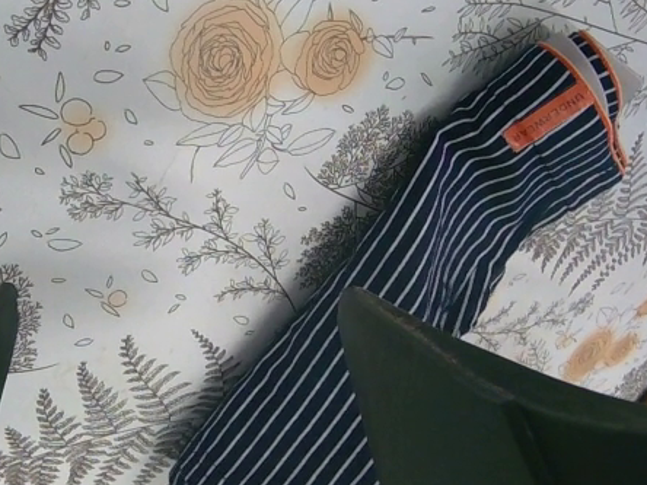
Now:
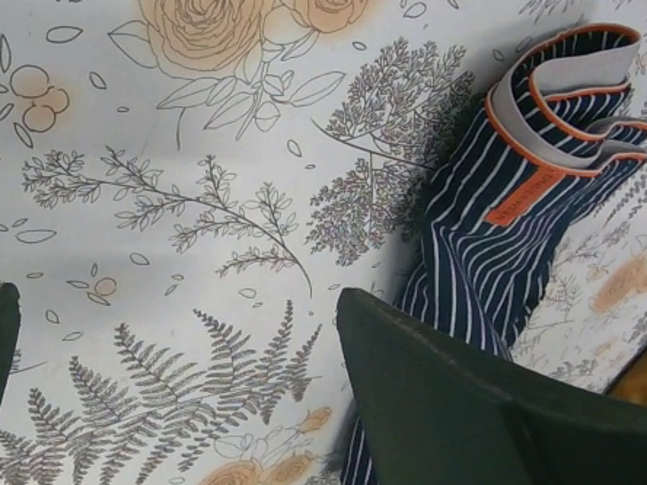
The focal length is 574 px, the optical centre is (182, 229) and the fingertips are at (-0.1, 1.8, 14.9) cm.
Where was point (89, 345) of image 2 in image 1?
[97, 353]
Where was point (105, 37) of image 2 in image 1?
[140, 82]
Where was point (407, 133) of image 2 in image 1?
[387, 187]
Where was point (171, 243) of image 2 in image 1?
[177, 265]
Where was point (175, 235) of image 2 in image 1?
[182, 257]
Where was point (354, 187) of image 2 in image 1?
[340, 231]
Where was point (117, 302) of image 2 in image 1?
[126, 314]
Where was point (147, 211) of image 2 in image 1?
[160, 233]
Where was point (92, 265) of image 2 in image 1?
[108, 277]
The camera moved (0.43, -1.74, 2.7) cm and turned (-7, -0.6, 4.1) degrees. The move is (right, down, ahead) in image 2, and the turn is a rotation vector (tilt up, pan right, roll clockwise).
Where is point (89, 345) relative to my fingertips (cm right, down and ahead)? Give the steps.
Match in image 1: (97, 353)
Lens distortion: small
Without the rotation = (97, 353) rotated by (7, 0.6, -4.1) degrees = (111, 286)
Shift in y = 286 - 345 = -59 px
Pixels from centre = 286 - 229 = 57 px
Depth = (focal length · move down - pixels from centre · move ahead) / shift = (574 · (-1.74) - 57 · 2.7) / (-59) = (-998.76 - 153.9) / (-59) = -1152.66 / (-59) = 19.5 cm
Right of the camera = (x - centre x) · depth / focal length = (89 - 182) · 19.5 / 574 = -3.2 cm
Down from the camera = (y - centre y) · depth / focal length = (345 - 229) · 19.5 / 574 = 3.9 cm
From the fingertips = (right, down, depth) - fingertips = (-3.2, 3.9, 19.5) - (-0.1, 1.8, 14.9) = (-3.1, 2.1, 4.6) cm
Between the fingers? no
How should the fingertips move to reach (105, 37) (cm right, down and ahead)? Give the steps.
Match in image 1: (140, 82)
Lens distortion: small
Without the rotation = (140, 82) rotated by (7, 0.6, -4.1) degrees = (131, 8)
Shift in y = 8 - 37 = -29 px
Pixels from centre = 8 - 229 = -221 px
Depth = (focal length · move down - pixels from centre · move ahead) / shift = (574 · (-1.74) - (-221) · 2.7) / (-29) = (-998.76 - (-596.7)) / (-29) = -402.06 / (-29) = 13.9 cm
Right of the camera = (x - centre x) · depth / focal length = (105 - 182) · 13.9 / 574 = -1.9 cm
Down from the camera = (y - centre y) · depth / focal length = (37 - 229) · 13.9 / 574 = -4.6 cm
From the fingertips = (right, down, depth) - fingertips = (-1.9, -4.6, 13.9) - (-0.1, 1.8, 14.9) = (-1.8, -6.4, -1.0) cm
Between the fingers? no
